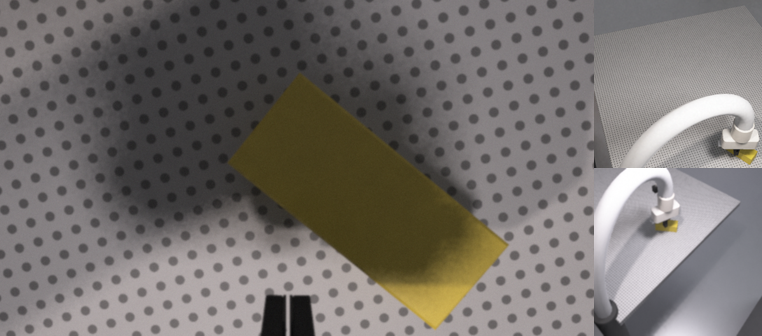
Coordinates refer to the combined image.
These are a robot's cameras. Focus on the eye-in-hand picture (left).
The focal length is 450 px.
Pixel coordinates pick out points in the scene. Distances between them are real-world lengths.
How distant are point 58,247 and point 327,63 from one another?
14.1 cm

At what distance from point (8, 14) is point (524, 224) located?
0.238 m

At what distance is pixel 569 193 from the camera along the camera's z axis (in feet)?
0.649

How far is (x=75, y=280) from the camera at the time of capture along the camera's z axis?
19.8 centimetres

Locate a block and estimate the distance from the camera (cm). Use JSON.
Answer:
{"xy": [367, 202], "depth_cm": 16.0}

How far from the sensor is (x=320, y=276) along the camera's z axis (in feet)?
0.652

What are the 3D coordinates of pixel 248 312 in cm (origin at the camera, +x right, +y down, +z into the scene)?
(-2.2, 6.4, 19.9)

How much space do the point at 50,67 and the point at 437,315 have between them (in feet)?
0.605

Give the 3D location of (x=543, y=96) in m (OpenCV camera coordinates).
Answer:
(0.104, -0.030, 0.195)

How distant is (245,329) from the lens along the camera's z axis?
0.656ft

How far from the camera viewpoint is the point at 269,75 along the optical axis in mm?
193

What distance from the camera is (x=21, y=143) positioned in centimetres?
19.3

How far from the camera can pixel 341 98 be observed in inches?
7.63

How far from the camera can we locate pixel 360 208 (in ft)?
0.525

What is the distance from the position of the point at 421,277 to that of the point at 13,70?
0.186m
